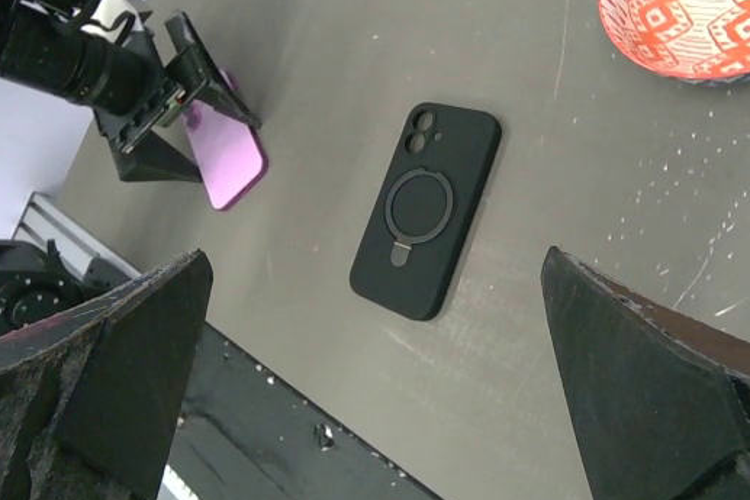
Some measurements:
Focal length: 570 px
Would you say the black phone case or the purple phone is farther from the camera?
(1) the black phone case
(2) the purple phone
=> 2
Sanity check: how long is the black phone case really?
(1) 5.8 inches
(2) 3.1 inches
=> 1
